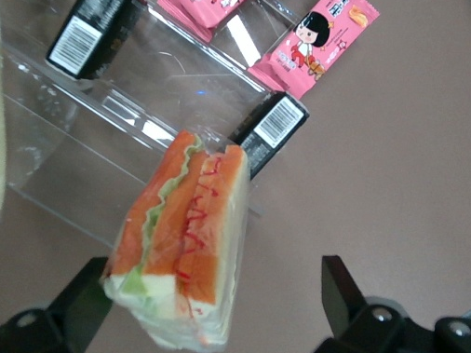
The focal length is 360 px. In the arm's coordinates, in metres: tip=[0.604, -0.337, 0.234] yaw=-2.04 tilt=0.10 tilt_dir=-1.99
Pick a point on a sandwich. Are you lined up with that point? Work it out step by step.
Sandwich: pixel (182, 247)
Spot straight below the gripper: (219, 259)
Error right in the image: about -0.015 m
Error up in the image: about 0.006 m
Image right, in the arm's axes = (cos(yaw), sin(yaw)) = (cos(-2.04), sin(-2.04)) = (-0.452, -0.892)
Image up, in the arm's axes = (-sin(yaw), cos(yaw)) = (0.892, -0.452)
Move = error right * image right + error up * image up = -0.015 * (-0.452, -0.892) + 0.006 * (0.892, -0.452) = (0.012, 0.011) m
Target = tip + move = (0.604, -0.337) + (0.012, 0.011) = (0.616, -0.326) m
Distance to move = sqrt(0.012^2 + 0.011^2) = 0.016 m
Lined up (within 0.02 m)? 0.016 < 0.02, so yes
